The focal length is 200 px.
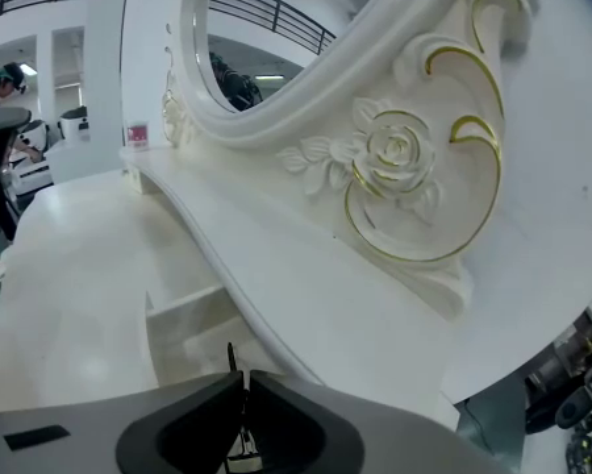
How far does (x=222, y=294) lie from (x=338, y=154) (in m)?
0.16

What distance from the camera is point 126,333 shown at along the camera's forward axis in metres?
0.14

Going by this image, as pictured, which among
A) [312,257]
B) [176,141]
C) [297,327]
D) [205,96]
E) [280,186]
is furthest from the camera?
[176,141]

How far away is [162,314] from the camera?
0.11 metres

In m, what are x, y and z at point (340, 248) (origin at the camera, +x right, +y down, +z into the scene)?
(0.045, 0.011, 0.207)

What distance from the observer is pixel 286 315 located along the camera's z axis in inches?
4.96

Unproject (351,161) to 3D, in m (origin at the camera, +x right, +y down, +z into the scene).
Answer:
(0.051, -0.068, 0.180)

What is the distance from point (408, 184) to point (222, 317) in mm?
186

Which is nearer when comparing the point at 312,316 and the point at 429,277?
the point at 312,316

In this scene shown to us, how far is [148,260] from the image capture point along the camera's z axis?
227 millimetres

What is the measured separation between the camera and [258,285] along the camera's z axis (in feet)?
0.46

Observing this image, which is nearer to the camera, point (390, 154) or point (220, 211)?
point (390, 154)

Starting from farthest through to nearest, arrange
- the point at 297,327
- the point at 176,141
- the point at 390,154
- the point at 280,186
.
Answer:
the point at 176,141
the point at 280,186
the point at 390,154
the point at 297,327

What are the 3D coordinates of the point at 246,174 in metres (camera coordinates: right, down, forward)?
(-0.071, -0.095, 0.288)

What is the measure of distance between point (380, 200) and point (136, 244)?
1.073 feet

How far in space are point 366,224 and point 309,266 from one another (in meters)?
0.07

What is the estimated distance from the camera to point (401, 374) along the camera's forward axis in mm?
112

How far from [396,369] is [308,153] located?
0.21 metres

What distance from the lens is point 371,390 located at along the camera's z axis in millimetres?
97

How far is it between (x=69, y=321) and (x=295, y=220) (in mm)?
300

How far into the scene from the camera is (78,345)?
107mm

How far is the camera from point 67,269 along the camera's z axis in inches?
6.63

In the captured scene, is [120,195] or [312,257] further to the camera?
[120,195]
